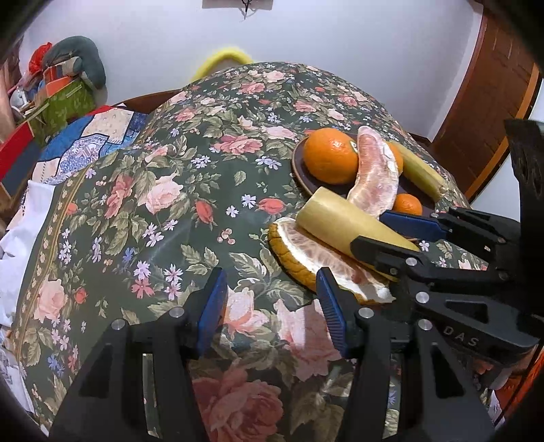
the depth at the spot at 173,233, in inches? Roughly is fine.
6 inches
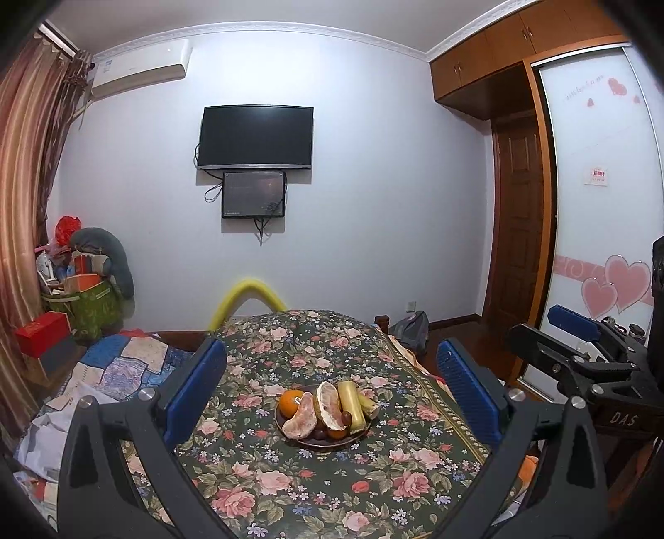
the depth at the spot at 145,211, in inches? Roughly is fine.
52 inches
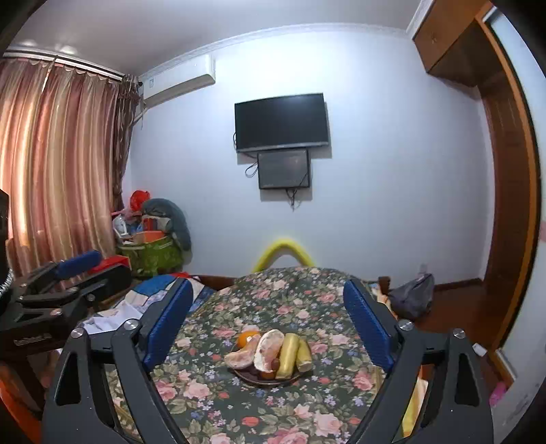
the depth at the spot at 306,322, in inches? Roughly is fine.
23 inches
